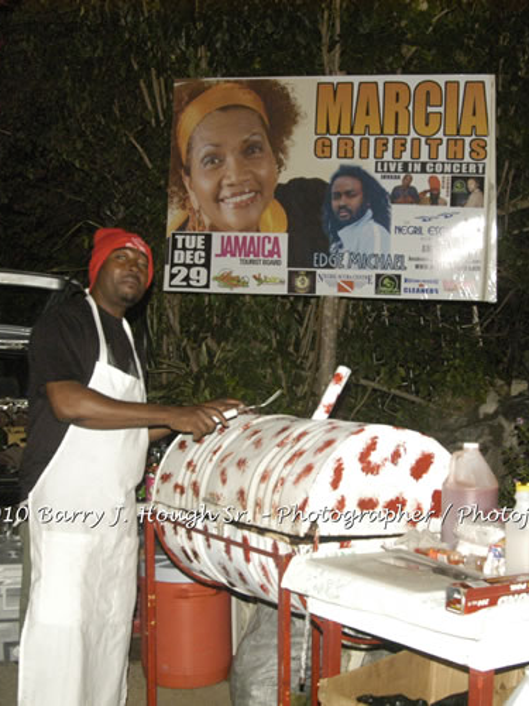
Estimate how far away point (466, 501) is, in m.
3.492
